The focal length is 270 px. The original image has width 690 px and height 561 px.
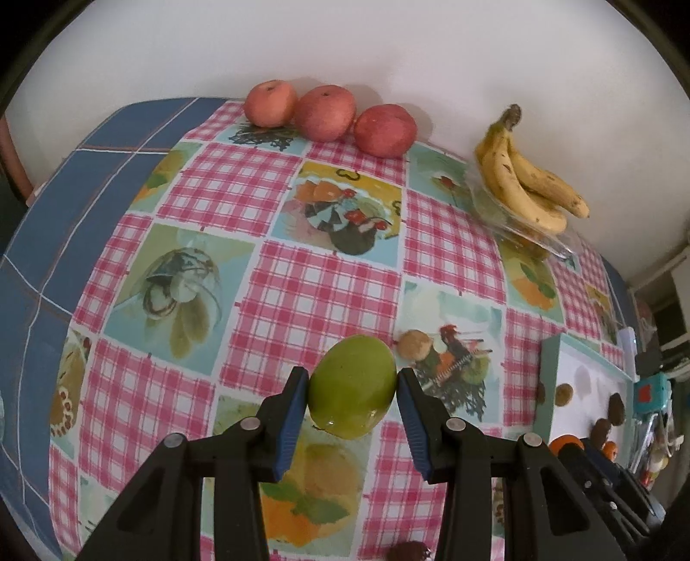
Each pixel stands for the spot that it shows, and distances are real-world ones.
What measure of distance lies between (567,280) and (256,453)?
460mm

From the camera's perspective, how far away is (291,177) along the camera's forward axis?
0.251 metres

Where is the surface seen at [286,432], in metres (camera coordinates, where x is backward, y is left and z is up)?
(-0.075, 0.020, -0.041)

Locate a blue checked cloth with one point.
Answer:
(48, 242)

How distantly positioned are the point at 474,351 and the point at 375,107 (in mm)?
299

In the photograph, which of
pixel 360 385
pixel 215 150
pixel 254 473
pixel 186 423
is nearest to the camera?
pixel 254 473

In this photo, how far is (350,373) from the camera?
10.5cm

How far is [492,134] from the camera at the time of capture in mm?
234

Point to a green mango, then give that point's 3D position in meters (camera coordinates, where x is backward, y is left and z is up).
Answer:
(352, 386), at (-0.103, -0.001, -0.033)

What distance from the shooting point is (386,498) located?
162mm

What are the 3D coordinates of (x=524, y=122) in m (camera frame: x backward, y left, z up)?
(-0.267, -0.268, 0.277)

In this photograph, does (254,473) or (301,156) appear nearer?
(254,473)

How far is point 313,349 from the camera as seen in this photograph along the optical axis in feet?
0.643

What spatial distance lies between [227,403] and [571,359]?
38.7 centimetres

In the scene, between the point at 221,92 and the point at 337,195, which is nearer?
the point at 337,195

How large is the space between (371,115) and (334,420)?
0.316 meters

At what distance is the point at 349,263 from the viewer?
22.8 centimetres

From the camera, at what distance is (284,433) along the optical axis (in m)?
0.073

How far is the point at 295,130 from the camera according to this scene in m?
0.297
